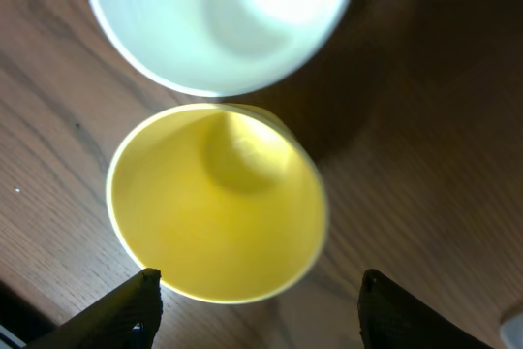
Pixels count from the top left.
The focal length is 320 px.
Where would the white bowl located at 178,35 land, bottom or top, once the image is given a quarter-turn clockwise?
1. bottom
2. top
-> 2. top
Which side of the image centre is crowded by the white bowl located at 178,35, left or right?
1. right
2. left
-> 2. left
